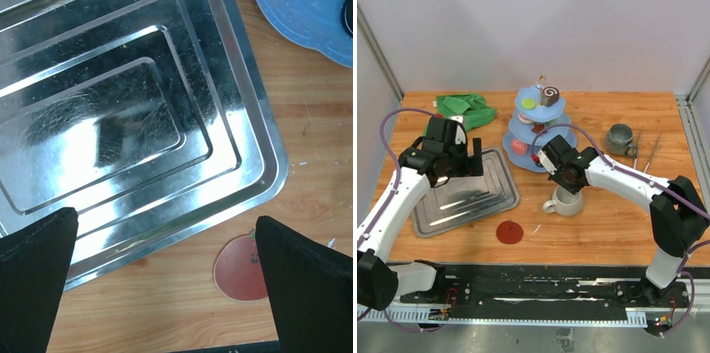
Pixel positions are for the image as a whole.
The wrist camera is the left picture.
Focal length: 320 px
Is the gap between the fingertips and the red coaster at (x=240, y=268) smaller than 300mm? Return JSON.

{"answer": true}

